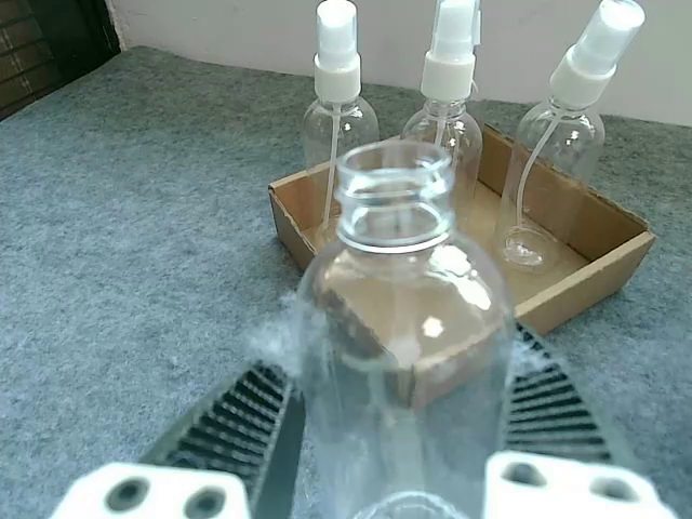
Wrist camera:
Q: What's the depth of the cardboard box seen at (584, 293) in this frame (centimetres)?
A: 24.5 centimetres
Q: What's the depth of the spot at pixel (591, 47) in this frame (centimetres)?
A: 19.9 centimetres
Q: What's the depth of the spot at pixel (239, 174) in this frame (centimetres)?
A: 37.5 centimetres
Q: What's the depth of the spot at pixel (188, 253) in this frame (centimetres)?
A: 31.6 centimetres
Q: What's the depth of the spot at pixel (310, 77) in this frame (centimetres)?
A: 48.6 centimetres
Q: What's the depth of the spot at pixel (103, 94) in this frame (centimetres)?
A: 47.9 centimetres
